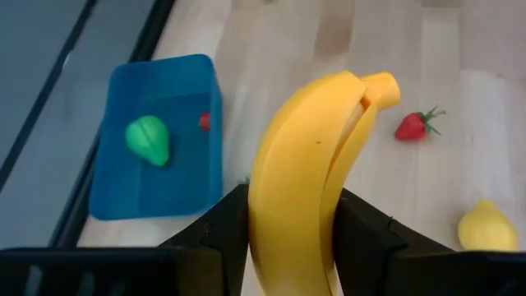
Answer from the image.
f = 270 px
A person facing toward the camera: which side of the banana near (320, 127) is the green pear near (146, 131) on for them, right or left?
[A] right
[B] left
A
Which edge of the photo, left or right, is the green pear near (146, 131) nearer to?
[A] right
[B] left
B
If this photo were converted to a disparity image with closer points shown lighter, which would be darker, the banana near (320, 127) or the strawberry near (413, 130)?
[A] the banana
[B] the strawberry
B
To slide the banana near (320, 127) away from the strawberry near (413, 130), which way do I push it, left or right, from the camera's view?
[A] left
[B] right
A
